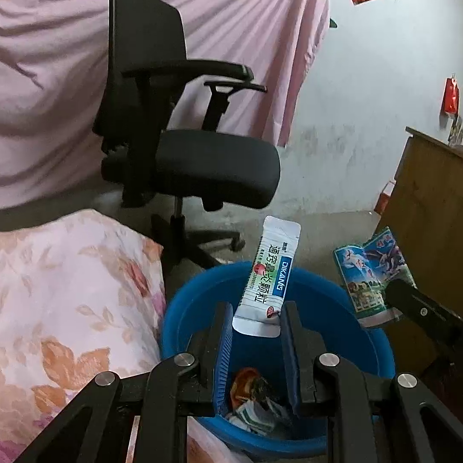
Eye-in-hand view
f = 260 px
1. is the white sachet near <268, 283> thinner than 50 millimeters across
yes
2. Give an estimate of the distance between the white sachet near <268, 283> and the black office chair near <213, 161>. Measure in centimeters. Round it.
46 centimeters
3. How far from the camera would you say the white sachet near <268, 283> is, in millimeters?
130 millimeters
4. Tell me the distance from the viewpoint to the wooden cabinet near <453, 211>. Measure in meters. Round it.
0.49 meters
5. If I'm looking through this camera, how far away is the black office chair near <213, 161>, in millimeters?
540 millimeters
